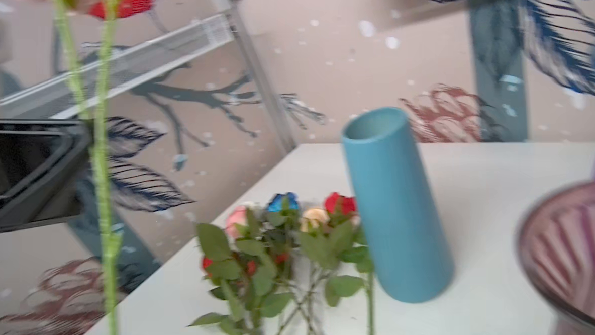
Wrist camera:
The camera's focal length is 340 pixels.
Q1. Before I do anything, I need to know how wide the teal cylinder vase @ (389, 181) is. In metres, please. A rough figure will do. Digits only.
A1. 0.08

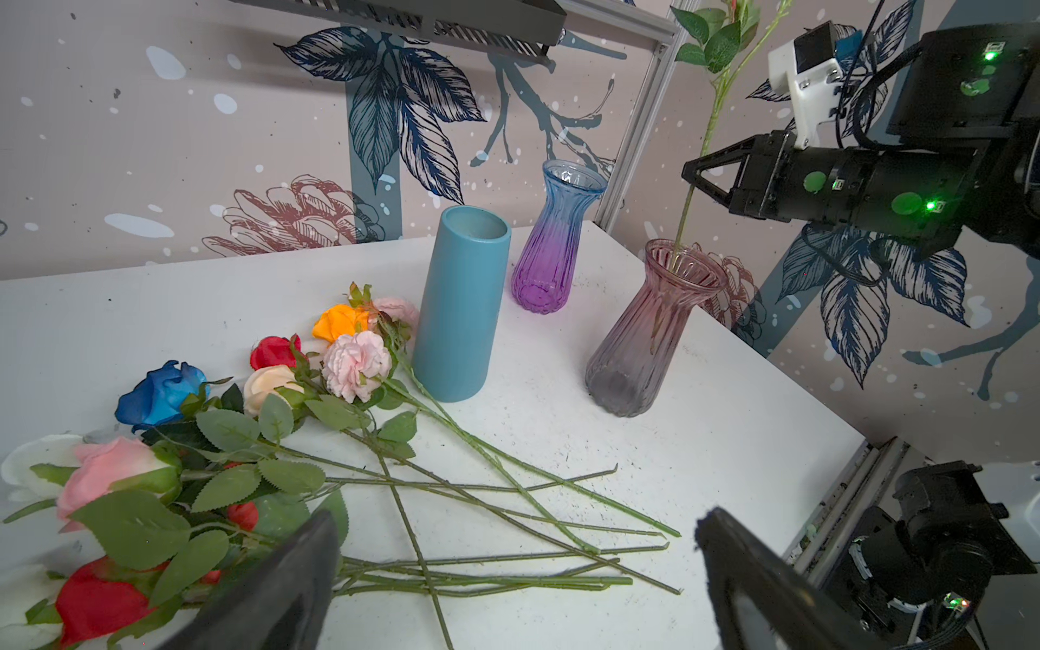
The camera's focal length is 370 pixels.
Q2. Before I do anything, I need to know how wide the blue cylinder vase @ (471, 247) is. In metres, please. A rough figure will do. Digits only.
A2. 0.08

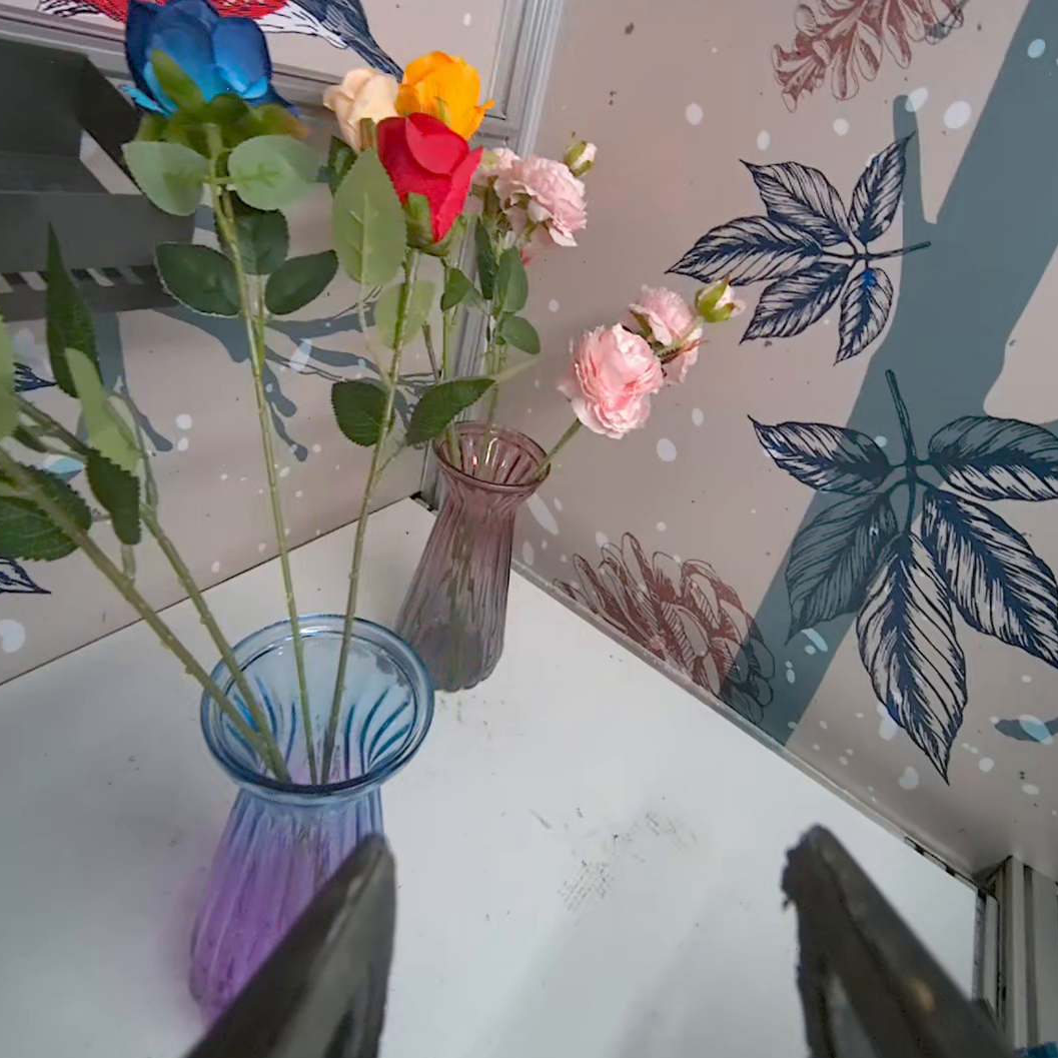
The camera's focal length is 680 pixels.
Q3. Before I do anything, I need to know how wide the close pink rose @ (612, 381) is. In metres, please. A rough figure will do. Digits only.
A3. 0.06

